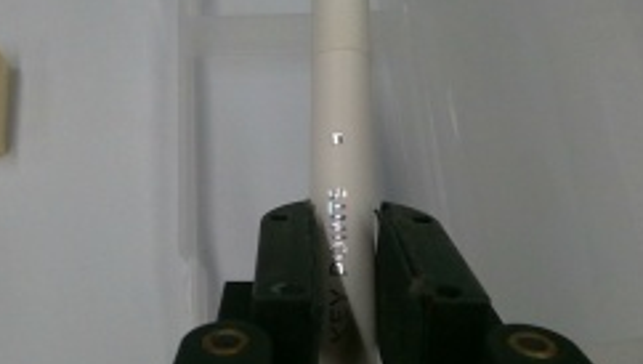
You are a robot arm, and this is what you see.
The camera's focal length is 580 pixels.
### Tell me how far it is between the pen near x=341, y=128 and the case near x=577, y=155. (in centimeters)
12.9 cm

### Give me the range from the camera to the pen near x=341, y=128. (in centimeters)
9.3 cm

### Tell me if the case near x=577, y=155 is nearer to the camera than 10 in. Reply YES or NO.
YES

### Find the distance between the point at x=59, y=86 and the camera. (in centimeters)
18.5 cm

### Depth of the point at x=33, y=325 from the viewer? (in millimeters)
158 mm

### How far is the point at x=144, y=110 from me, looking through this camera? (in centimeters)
18.5 cm

